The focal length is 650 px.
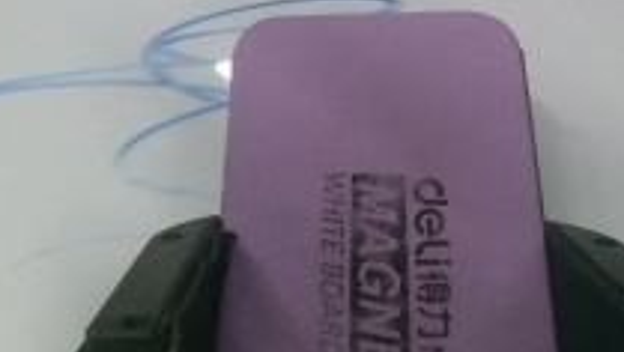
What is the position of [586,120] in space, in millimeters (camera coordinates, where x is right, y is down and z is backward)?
(58, -11, -138)

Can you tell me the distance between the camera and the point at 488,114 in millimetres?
94

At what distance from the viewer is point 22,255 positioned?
13.2 centimetres

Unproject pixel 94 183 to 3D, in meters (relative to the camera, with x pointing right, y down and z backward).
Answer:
(-0.046, 0.002, -0.138)

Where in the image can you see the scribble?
[132,76]

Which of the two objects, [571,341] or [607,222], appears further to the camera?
[607,222]

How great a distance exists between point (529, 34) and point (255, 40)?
7.5 cm

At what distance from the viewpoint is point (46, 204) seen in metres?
0.137

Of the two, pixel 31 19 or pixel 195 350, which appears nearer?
pixel 195 350

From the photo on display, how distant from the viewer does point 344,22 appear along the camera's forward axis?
0.336ft

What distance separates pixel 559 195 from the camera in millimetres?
131

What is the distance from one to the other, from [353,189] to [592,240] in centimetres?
3.3

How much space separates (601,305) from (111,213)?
0.097 metres

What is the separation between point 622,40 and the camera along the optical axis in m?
0.147

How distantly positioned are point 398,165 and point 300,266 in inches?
0.79

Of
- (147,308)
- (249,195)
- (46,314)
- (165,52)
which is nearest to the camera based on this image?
(147,308)

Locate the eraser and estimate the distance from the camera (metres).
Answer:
[386,255], 0.087 metres

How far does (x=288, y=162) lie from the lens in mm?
93

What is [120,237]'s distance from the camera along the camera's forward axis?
0.132 m
